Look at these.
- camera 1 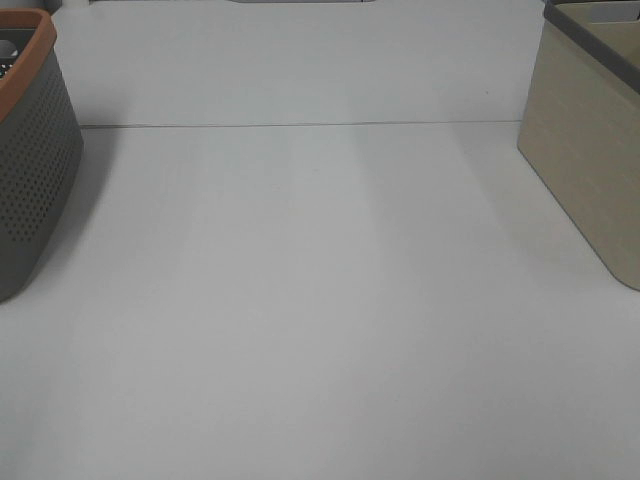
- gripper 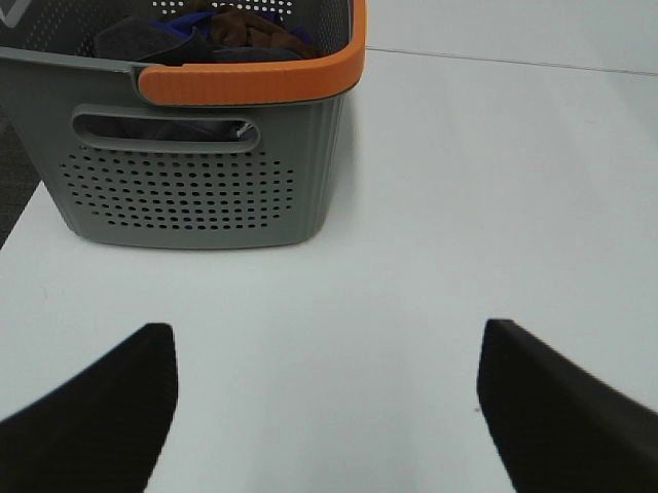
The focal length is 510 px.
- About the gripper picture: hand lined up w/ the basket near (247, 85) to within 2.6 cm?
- no
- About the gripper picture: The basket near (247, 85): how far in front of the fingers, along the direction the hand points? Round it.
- 22 cm ahead.
